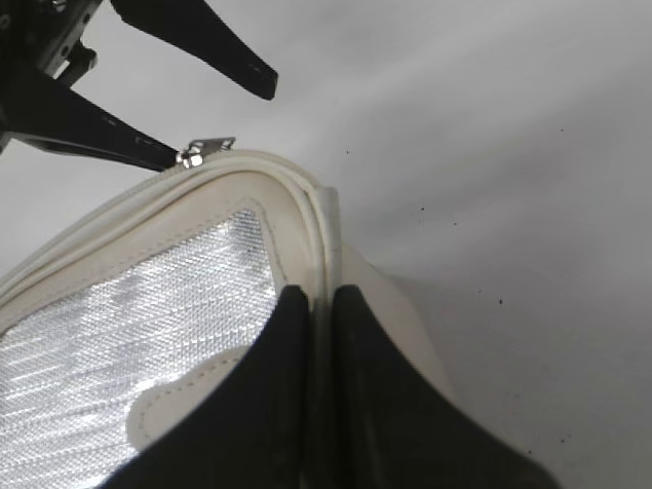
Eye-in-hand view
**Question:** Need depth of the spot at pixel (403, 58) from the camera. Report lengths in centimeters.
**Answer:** Depth: 29 centimeters.

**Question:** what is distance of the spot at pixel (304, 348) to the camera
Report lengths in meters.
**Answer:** 0.10 meters from the camera.

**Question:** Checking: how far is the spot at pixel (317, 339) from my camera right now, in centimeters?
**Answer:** Estimated at 11 centimeters.

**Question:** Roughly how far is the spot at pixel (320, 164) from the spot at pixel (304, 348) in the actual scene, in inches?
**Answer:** Somewhere around 8 inches.

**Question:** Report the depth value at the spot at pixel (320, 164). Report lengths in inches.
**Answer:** I'd estimate 11 inches.

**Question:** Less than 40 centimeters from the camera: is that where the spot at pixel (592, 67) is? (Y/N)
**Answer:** Y

